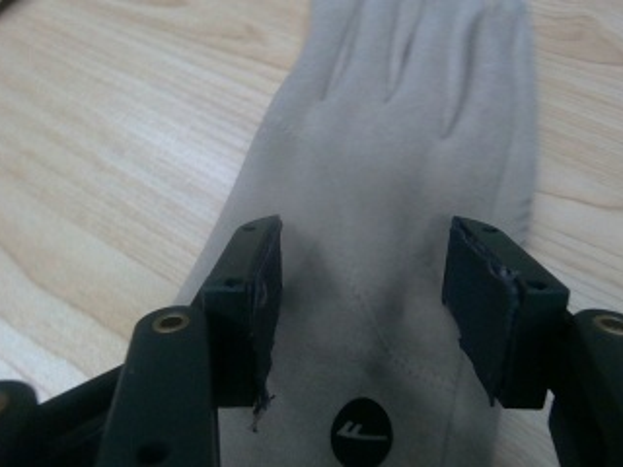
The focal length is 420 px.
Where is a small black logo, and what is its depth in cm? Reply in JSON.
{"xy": [361, 427], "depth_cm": 8.8}
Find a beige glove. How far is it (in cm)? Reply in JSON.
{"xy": [394, 146], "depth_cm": 12.0}
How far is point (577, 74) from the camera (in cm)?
15.8
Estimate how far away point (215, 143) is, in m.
0.139
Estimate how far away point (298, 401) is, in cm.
9.1
